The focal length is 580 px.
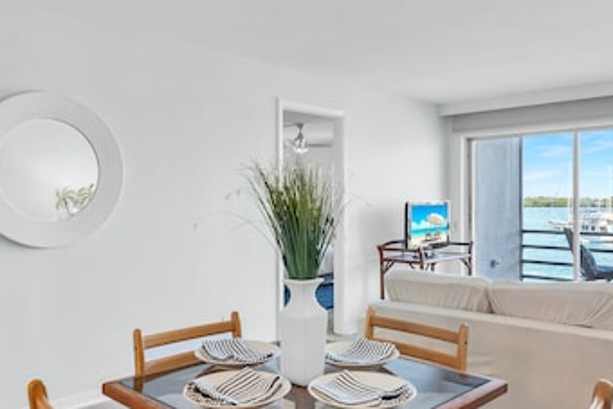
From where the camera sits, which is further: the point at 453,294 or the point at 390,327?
the point at 453,294

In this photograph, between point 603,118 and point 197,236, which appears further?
point 603,118

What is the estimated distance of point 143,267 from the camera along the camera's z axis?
384 centimetres

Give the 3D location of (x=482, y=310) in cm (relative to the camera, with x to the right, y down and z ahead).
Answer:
(84, 51, 281)

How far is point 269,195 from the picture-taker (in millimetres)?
1750

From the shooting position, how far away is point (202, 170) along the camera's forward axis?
13.8 ft

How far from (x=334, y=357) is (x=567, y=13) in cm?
270

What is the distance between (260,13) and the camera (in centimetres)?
341

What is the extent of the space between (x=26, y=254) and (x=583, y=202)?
538 cm

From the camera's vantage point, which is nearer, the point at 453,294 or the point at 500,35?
the point at 453,294

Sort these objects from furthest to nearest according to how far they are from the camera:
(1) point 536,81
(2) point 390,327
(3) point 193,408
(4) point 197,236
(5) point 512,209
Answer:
(5) point 512,209 > (1) point 536,81 > (4) point 197,236 > (2) point 390,327 > (3) point 193,408

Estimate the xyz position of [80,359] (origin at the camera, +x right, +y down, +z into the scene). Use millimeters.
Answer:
(-1384, 945, 3531)

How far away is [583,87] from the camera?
5.74 m

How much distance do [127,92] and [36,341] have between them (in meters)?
1.62

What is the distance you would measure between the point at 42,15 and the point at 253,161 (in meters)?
1.79

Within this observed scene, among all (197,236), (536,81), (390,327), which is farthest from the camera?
(536,81)

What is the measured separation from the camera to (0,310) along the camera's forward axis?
320 cm

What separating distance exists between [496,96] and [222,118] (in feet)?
11.1

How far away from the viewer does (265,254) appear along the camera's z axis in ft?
15.4

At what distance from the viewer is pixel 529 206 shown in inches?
261

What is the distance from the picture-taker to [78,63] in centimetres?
349

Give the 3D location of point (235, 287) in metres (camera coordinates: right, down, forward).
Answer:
(-0.55, 0.63, 4.45)

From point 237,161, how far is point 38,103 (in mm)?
1546
